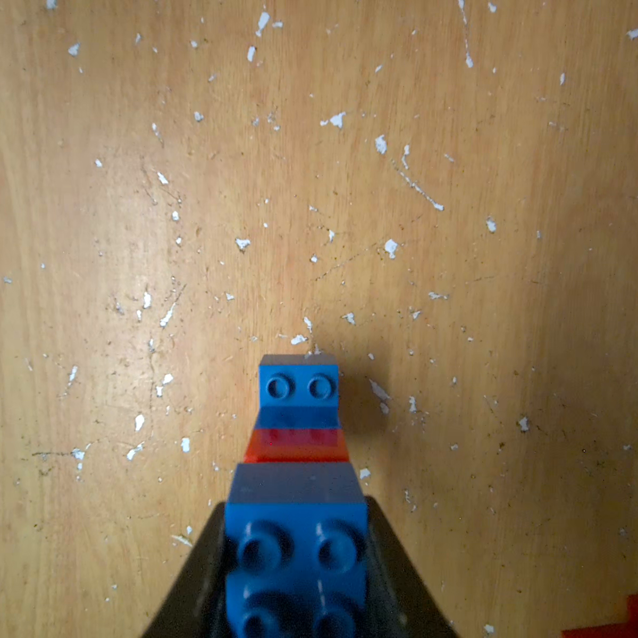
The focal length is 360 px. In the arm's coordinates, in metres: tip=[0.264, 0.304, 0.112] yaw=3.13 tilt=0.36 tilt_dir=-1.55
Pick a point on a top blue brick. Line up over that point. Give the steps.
Top blue brick: pixel (296, 379)
Spot straight below the gripper: (286, 520)
Error right in the picture ~ 0.004 m
Error up in the picture ~ 0.025 m
Picture right, in the arm's axes = (cos(yaw), sin(yaw)) = (cos(3.13), sin(3.13)) = (-1.000, 0.012)
Picture up, in the arm's axes = (-sin(yaw), cos(yaw)) = (-0.012, -1.000)
Move = error right * picture right + error up * picture up = 0.004 * (-1.000, 0.012) + 0.025 * (-0.012, -1.000) = (-0.004, -0.025) m
Goal = tip + move = (0.264, 0.304) + (-0.004, -0.025) = (0.260, 0.279) m
Distance to move = sqrt((-0.004)**2 + (-0.025)**2) = 0.025 m
Already lined up (within 0.02 m)? 0.025 >= 0.02, so no
